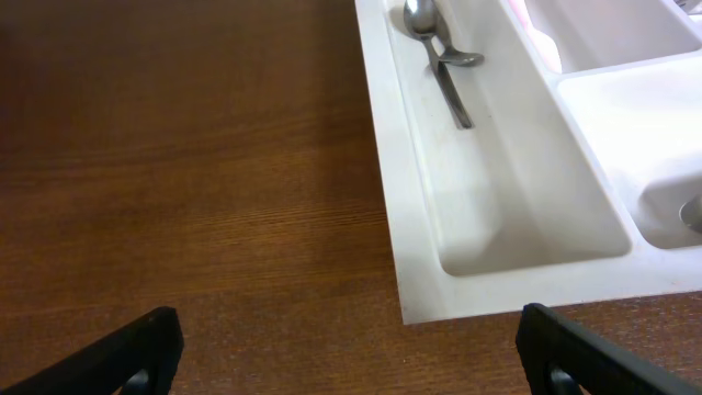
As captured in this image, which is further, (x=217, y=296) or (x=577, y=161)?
(x=217, y=296)

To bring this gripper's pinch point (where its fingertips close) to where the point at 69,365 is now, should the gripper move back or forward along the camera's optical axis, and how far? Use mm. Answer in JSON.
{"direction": "back", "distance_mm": 32}

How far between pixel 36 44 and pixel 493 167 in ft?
1.618

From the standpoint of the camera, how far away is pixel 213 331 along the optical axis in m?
0.191

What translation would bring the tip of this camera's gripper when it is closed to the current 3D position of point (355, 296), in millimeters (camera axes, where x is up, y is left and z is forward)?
(-18, -3, 94)

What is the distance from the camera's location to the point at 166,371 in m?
0.088

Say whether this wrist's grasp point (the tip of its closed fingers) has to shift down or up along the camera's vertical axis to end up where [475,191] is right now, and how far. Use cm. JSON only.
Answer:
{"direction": "up", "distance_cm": 3.8}

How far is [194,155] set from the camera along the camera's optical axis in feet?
0.861

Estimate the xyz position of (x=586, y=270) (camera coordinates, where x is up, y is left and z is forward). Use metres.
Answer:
(-0.028, -0.091, 0.138)

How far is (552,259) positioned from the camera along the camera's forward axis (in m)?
0.182

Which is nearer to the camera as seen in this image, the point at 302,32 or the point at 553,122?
the point at 553,122

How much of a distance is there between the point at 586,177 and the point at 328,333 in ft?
0.475

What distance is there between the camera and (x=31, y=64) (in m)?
0.370

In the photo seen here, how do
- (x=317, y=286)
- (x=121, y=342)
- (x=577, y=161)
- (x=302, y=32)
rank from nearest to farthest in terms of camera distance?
(x=121, y=342) → (x=577, y=161) → (x=317, y=286) → (x=302, y=32)

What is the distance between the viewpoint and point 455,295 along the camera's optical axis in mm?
142

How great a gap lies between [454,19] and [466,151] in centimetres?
13.5

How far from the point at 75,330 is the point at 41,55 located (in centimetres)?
33.4

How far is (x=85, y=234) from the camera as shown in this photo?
240mm

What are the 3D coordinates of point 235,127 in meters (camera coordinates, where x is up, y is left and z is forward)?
(0.054, 0.089, 0.270)

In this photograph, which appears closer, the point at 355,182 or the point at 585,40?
the point at 355,182

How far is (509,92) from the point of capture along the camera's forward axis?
0.727 feet

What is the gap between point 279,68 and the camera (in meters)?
0.300

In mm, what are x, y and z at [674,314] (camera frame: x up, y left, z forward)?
(-53, -147, 161)

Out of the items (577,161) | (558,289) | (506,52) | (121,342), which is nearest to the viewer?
(121,342)

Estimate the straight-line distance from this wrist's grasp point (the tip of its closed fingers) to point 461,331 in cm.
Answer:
9.8

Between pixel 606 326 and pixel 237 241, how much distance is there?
19.9 cm

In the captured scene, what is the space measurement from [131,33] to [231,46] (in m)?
0.133
